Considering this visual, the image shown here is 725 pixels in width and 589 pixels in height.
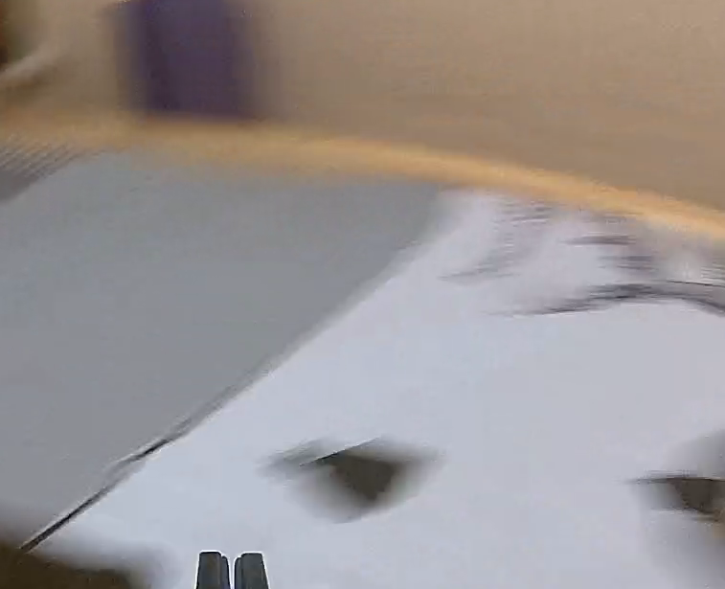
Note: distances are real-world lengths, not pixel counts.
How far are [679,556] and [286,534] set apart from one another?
0.17 meters

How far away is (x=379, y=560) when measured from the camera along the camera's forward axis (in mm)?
270

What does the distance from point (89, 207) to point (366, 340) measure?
449mm

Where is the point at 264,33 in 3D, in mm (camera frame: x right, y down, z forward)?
(-148, -437, 1122)

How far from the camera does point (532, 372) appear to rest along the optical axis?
1.302ft

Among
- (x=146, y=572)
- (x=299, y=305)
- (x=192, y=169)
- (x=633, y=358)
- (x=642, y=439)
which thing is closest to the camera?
(x=146, y=572)

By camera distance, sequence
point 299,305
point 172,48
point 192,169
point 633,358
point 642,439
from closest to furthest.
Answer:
1. point 642,439
2. point 633,358
3. point 299,305
4. point 192,169
5. point 172,48

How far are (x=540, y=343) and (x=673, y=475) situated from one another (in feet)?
0.44

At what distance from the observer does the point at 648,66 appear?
82.7 cm

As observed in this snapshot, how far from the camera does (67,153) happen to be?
0.95 metres

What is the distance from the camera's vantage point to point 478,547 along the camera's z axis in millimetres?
276

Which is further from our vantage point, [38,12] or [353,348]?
[38,12]

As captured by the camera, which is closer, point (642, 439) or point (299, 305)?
point (642, 439)

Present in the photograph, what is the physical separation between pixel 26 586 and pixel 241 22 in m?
1.02

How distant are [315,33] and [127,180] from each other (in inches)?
16.88

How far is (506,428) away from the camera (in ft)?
1.15

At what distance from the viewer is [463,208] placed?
0.62 m

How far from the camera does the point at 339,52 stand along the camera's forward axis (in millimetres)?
1066

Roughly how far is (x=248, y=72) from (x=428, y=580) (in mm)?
1008

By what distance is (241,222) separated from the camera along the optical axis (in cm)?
64.4

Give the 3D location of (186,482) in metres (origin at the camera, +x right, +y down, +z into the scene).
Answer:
(-0.082, 0.088, 0.317)

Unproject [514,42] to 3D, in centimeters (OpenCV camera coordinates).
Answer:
(21.6, -34.5, 91.6)
